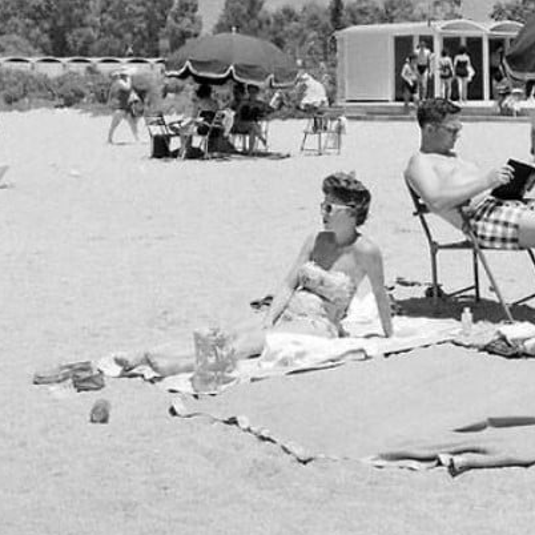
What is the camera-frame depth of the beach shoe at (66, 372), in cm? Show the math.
Opposite edges: (32, 380), (92, 365)
Actual span across the view: about 24.1 cm
Span in the image = sqrt((92 - 32)^2 + (380 - 365)^2) = 62 px
Focal length: about 1360 px
Distance = focal length * actual span / span in the image = 1360 * 24.1 / 62 = 528.6 cm
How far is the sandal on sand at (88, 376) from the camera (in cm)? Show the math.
Opposite edges: (70, 378), (104, 379)
Actual span across the view: about 13.1 cm
Span in the image = sqrt((104 - 70)^2 + (379 - 378)^2) = 34 px
Distance = focal length * actual span / span in the image = 1360 * 13.1 / 34 = 524.0 cm
